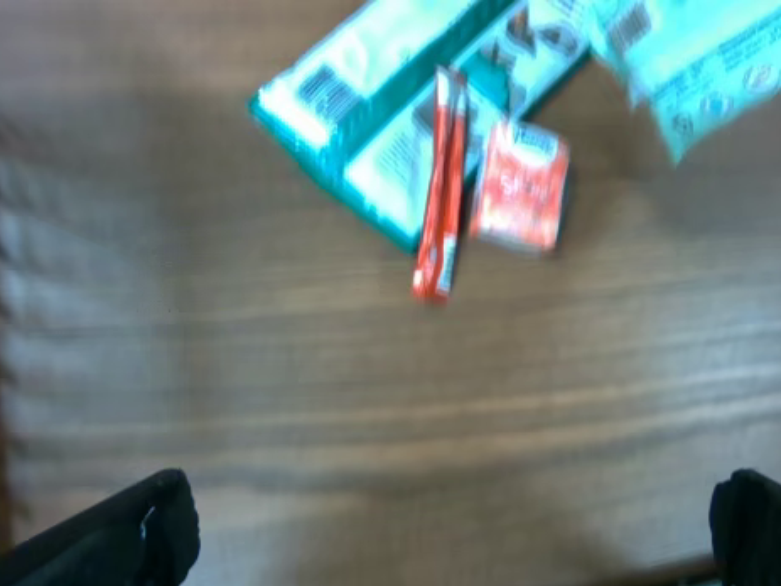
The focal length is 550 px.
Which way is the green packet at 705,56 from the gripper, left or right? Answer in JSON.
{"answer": "right"}
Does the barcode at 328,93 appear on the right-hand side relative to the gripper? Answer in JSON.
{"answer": false}
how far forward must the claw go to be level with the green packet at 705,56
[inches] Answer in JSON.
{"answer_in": 7.2}
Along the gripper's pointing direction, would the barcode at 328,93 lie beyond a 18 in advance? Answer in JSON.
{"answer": false}
